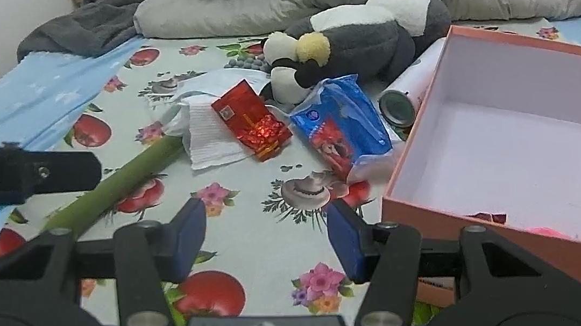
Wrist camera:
[request] Trimming the image upward from its lower edge, which of the red foil packet near (x=252, y=120) or the green roll is the last to be trimmed off?
A. the green roll B. the red foil packet
[reply] B
[request] Reading the image from its top edge downward, does the red foil packet near (x=252, y=120) come before the green roll?
A. no B. yes
[reply] B
[request] After mirroring the image horizontally, which of the two has the larger x coordinate, the white tissue or the green roll?
A. the green roll B. the white tissue
[reply] A
[request] If you flipped this picture across its horizontal axis, on which side of the green roll would the red foil packet near (x=252, y=120) be: right or left?
A. left B. right
[reply] B
